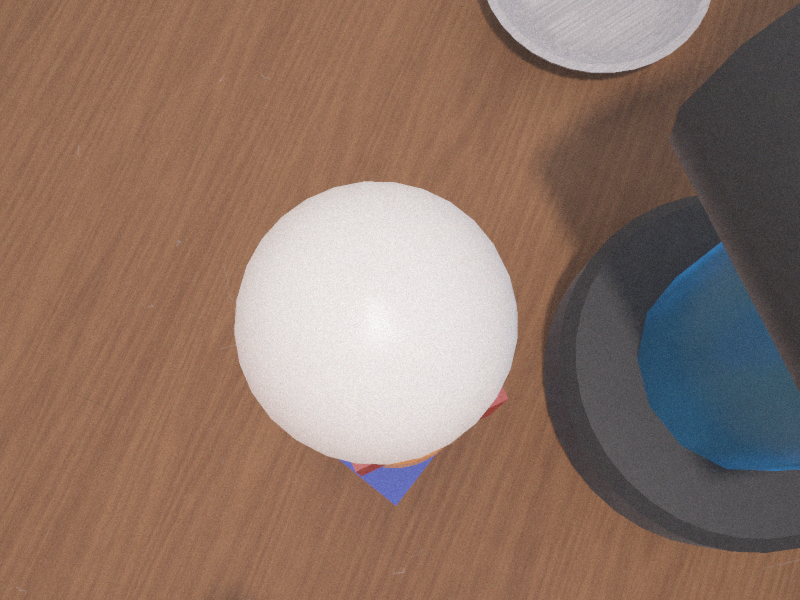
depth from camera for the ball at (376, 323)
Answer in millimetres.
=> about 111 millimeters
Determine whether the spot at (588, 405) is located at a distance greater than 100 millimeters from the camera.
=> yes
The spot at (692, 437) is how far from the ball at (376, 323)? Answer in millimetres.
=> about 154 millimeters
